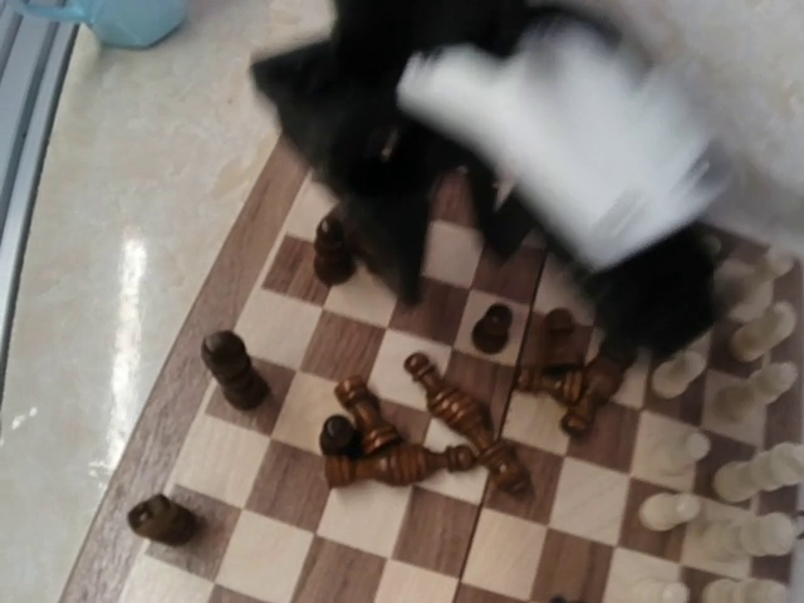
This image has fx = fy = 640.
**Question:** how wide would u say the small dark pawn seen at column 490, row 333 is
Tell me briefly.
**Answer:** Around 1.3 cm across.

